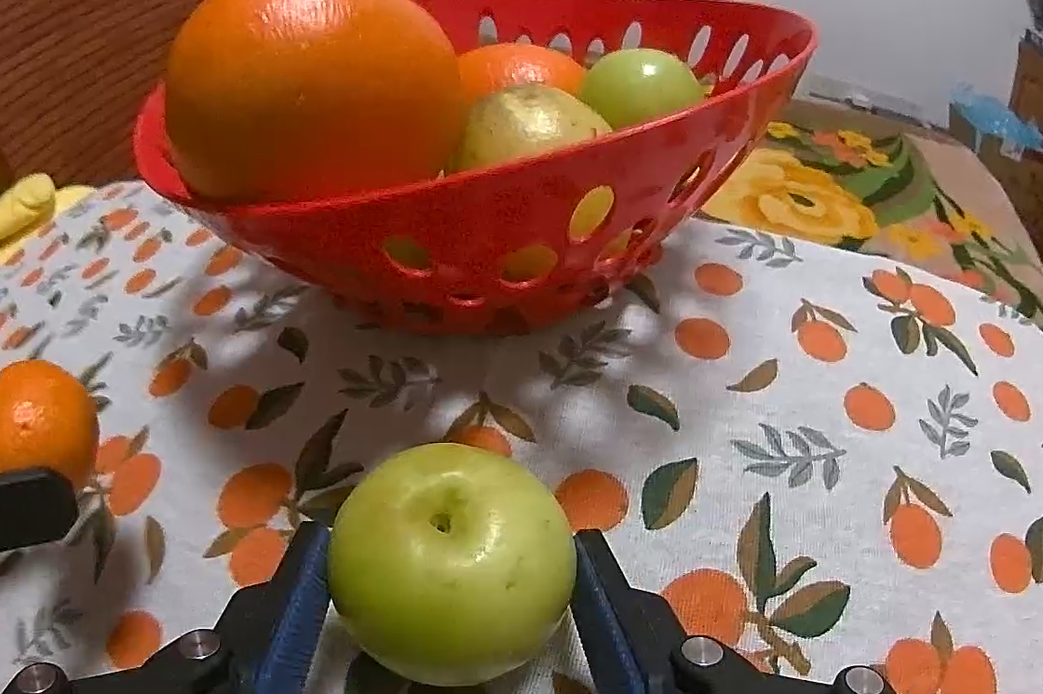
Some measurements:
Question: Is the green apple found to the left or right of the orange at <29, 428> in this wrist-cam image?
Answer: right

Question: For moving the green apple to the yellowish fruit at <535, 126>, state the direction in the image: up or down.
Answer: up

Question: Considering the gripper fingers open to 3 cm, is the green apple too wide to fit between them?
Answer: Yes

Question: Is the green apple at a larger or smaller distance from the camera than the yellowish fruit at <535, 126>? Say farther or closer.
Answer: closer

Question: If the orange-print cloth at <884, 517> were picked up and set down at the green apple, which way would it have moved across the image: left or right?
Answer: left

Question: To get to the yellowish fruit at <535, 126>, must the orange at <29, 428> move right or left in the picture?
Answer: right

